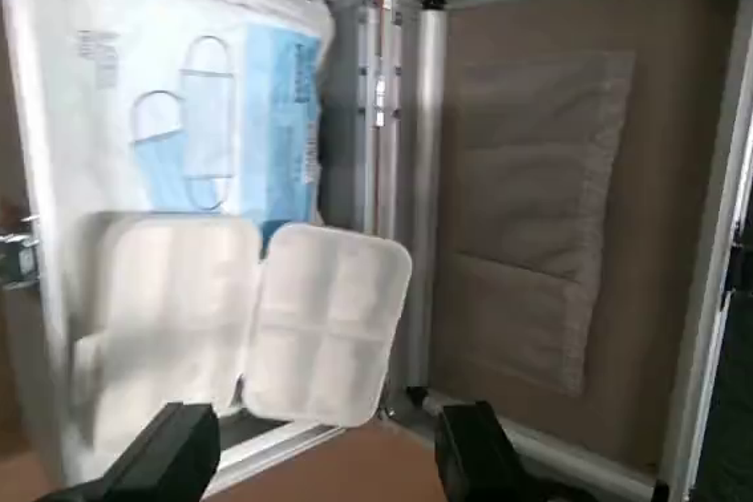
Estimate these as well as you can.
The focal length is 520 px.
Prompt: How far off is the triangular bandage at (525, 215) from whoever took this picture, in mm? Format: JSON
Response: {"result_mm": 253}

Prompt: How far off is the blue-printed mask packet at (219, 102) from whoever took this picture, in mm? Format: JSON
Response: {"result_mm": 233}

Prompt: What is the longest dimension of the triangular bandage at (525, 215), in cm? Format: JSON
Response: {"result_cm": 16.4}

